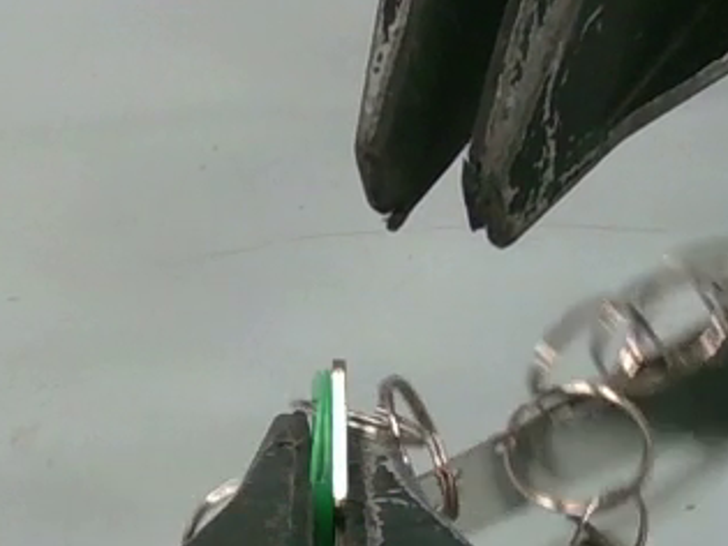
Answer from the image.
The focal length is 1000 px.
am i right that the surface at <431, 281> is further from camera than the surface at <24, 193>
Answer in JSON. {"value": false}
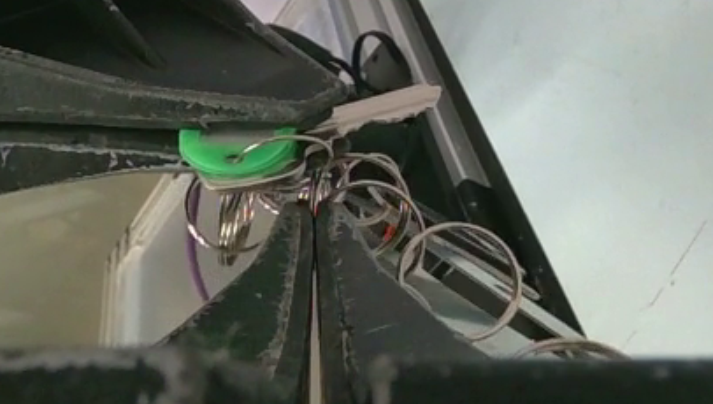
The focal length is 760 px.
am i right that the surface at <666, 180> is further from camera than the surface at <57, 123>
Answer in JSON. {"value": true}
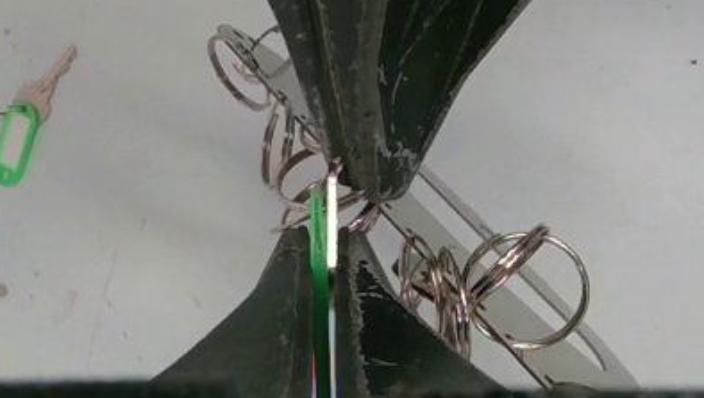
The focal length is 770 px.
am i right that the surface at <313, 250> is further from camera than the surface at <43, 323>
Answer in JSON. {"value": false}
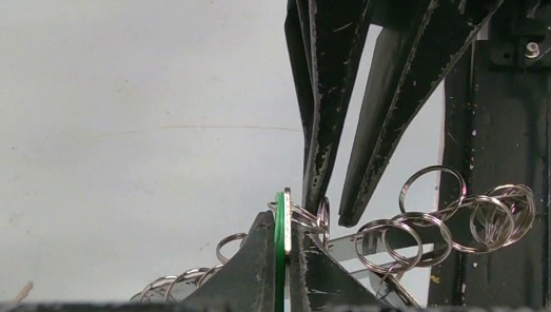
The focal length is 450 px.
am i right that the surface at <290, 220> is further from camera than the surface at <0, 274>
Answer in JSON. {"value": false}
